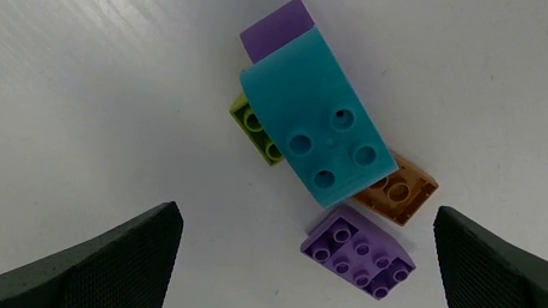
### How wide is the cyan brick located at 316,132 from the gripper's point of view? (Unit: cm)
Approximately 3.0 cm

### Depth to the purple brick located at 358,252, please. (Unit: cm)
Approximately 25.5 cm

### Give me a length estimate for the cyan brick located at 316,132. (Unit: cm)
Approximately 5.6 cm

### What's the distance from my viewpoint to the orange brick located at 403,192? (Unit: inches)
Approximately 10.1 in

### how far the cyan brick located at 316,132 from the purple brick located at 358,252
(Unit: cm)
Approximately 12.0 cm

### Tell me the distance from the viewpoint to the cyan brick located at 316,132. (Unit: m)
Approximately 0.153 m

